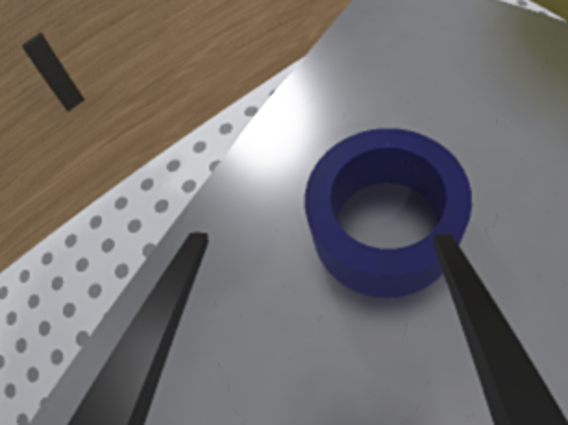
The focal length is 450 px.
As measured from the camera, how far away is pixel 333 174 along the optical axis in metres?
0.30

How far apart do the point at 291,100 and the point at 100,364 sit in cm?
27.9

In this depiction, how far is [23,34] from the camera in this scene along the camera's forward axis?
1.88 meters

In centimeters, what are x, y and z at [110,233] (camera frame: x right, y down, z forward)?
(-14.8, 2.2, 36.9)

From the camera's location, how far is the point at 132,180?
39.2 centimetres

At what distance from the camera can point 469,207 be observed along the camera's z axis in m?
0.27

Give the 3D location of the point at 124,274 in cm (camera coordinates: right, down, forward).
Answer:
(-12.7, 5.3, 34.9)

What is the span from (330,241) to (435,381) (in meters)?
0.12

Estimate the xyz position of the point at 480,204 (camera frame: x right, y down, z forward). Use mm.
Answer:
(148, -3, 322)

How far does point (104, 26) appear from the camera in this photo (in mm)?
1751

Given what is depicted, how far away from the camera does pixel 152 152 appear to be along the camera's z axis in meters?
1.35

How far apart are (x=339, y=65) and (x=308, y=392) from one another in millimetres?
294

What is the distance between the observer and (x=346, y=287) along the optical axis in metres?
0.31

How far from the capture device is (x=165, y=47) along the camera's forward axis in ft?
5.23

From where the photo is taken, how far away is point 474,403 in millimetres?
258
